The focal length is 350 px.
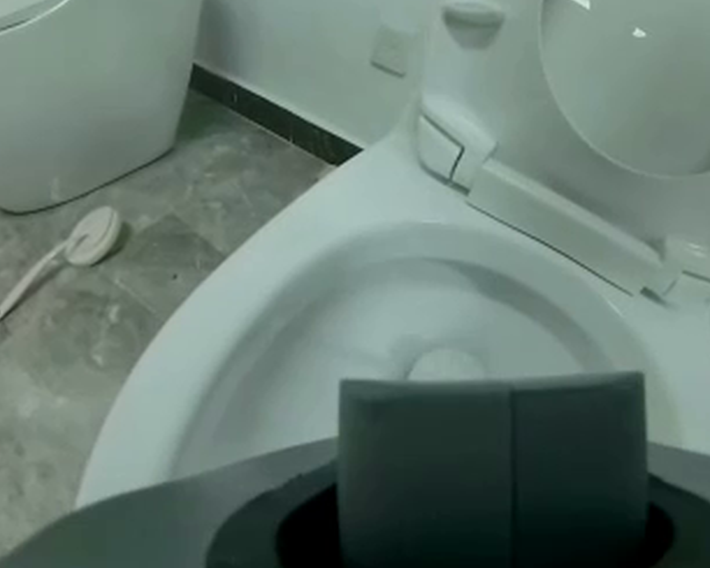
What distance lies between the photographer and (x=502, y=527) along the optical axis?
0.060 metres

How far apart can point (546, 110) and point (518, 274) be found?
142mm

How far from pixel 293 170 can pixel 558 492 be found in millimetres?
948

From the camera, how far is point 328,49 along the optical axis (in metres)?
0.744

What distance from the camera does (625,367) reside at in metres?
0.225

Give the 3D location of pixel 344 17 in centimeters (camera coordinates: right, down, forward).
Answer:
(-5.6, -58.2, 66.9)

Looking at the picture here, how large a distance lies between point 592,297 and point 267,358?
0.837ft

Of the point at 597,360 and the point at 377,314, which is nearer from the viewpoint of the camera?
the point at 597,360

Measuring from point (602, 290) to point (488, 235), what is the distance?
0.361 feet

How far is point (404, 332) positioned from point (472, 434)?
31.5 cm

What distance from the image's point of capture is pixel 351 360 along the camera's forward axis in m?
0.351

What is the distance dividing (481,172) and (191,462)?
0.885 feet

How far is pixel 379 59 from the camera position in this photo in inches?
26.86

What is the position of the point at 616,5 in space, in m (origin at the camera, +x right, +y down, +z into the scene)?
(0.201, -0.237, 0.183)

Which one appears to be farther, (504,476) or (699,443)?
(699,443)

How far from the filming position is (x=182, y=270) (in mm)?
697

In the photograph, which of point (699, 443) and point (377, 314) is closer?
point (699, 443)

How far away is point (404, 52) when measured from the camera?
0.638 meters

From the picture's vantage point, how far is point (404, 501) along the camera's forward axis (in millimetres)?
66

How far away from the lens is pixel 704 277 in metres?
0.196

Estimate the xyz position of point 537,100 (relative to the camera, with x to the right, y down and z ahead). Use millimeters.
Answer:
(130, -140, 217)

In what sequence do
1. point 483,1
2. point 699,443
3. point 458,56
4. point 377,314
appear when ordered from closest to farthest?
point 699,443, point 483,1, point 458,56, point 377,314

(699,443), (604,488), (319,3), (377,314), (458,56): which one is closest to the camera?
(604,488)
